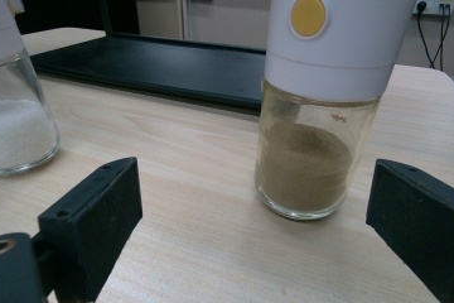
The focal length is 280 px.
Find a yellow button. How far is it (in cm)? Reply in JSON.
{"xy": [310, 22], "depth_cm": 10.5}
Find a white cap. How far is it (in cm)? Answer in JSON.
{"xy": [334, 41], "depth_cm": 10.6}
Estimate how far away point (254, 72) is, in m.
0.370
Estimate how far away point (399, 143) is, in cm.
24.9
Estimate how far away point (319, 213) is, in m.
0.162
